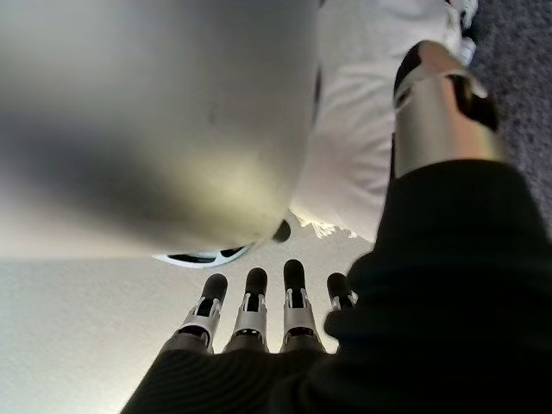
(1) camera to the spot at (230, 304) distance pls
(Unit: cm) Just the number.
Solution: 63.0
